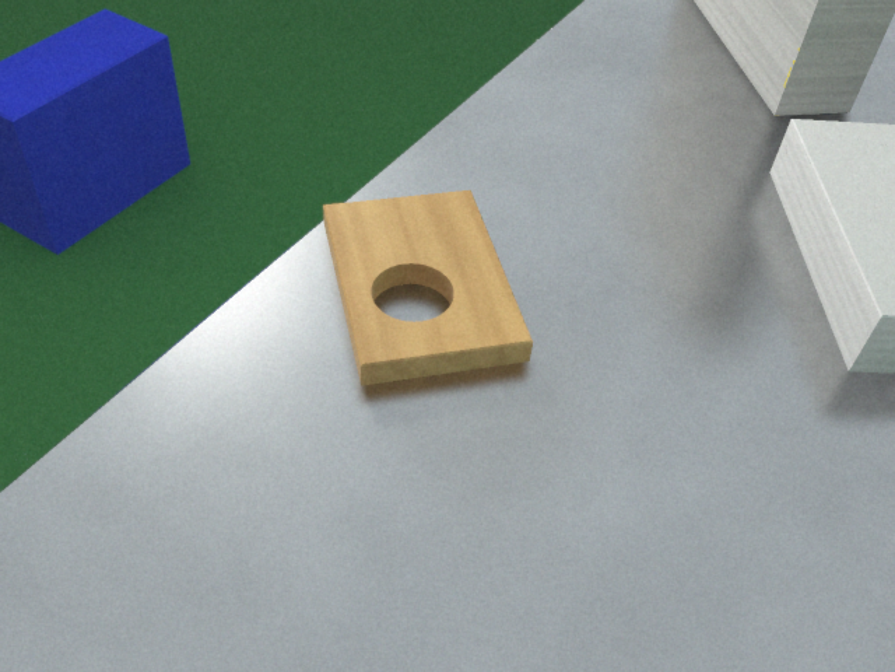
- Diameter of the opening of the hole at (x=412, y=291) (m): 0.024
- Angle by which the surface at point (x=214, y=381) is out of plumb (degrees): 90
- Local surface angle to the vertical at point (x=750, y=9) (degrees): 0
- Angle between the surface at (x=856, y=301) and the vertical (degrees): 0
